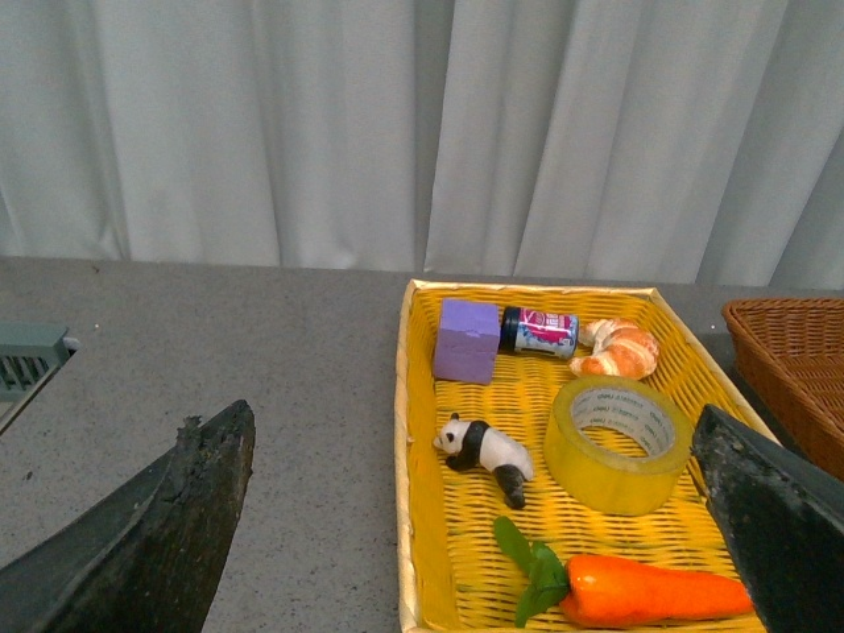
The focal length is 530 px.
After spinning the image half a turn, is the tape on the right-hand side?

no

If I tell a helper to swap the purple block at <470, 329> with the tape, in which direction would they carry the purple block at <470, 329> across the image, right or left?

right

